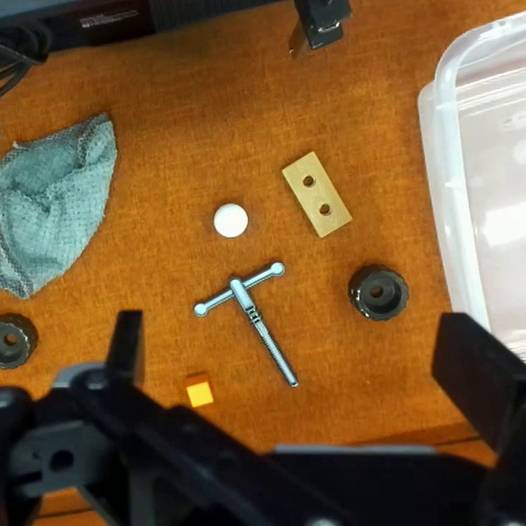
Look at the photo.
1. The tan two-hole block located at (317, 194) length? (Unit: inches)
3.4 inches
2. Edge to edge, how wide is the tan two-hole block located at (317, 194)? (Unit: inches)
1.6 inches
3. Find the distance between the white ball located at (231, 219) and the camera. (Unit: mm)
562 millimeters
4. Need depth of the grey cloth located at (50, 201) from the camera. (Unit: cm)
56.7 centimeters
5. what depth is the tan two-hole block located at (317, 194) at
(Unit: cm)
56.2 centimeters
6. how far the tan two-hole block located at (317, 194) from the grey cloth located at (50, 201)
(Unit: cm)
28.1 centimeters
